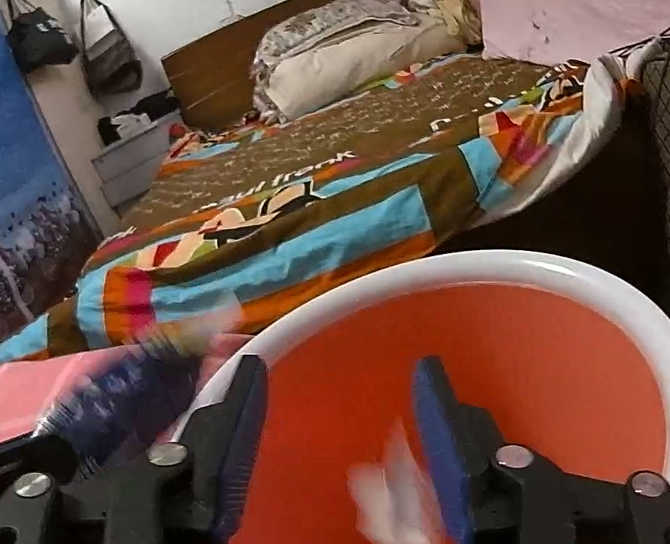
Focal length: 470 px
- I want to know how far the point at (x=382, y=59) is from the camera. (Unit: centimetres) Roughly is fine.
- Approximately 179 cm.
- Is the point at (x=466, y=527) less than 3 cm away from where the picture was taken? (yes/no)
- No
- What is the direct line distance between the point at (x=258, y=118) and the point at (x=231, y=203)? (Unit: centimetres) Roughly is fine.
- Close to 136 cm.
